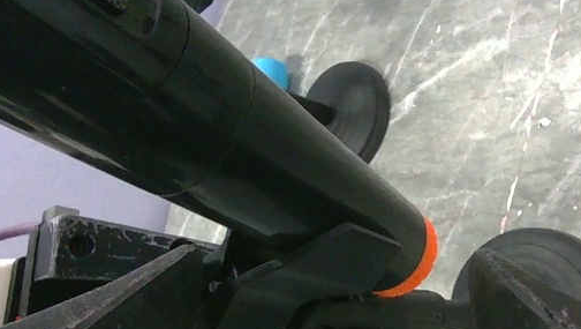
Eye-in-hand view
A straight line from the microphone at (205,117) to the spot at (362,129) would be 0.322 meters long.
The segment joining the spot at (176,13) and the spot at (236,119) has a length of 0.025 meters.
Subtracting the depth of the spot at (236,119) from that of the spot at (362,129) gives 0.308 meters.
distance from the spot at (118,125) to the spot at (386,244) is roughly 0.080 meters
